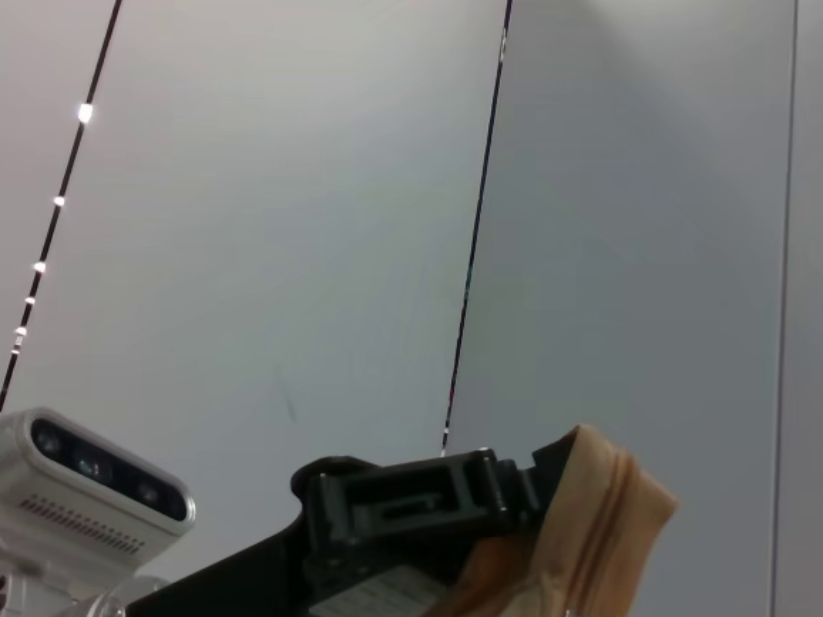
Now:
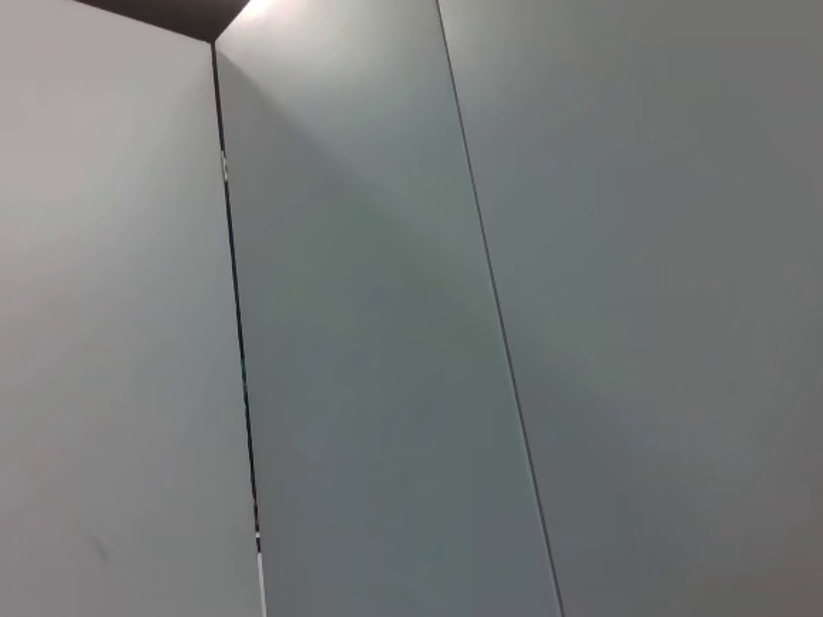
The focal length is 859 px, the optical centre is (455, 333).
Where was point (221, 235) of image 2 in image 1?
[481, 128]
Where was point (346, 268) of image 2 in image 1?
[606, 188]
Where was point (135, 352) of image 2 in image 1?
[368, 230]
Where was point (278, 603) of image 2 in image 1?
hidden
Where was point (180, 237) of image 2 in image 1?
[439, 120]
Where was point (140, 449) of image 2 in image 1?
[349, 330]
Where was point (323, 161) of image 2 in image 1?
[612, 62]
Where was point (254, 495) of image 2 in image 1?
[449, 407]
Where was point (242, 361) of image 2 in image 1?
[471, 265]
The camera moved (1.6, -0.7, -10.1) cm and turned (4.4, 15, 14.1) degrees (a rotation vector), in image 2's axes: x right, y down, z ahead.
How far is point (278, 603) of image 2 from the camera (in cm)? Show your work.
In image 1: hidden, so can't triangulate
Depth by eye: about 90.9 cm
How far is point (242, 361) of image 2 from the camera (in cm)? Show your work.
In image 1: (471, 265)
Lens distortion: small
Corrected for the turn = (471, 265) rotated by (-4.4, -15, -14.1) degrees = (235, 356)
Parallax in x = 235 - 242 = -7 px, too small to triangulate
Depth by eye: about 102.9 cm
